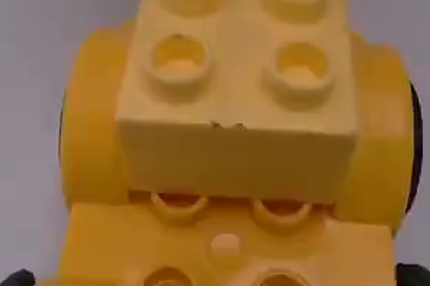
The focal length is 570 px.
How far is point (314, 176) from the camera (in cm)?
7.9
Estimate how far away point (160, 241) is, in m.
0.085
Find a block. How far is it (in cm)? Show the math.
Pixel: (237, 160)
Opposite edges: (126, 66), (357, 83)
Size in pixels = sqrt((357 - 126)**2 + (83 - 66)**2) = 232 px
Physical size ~ 3.1 cm
Distance = focal length * physical size / size in pixels = 570 * 3.1 / 232 = 7.6 cm
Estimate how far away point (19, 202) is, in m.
0.111
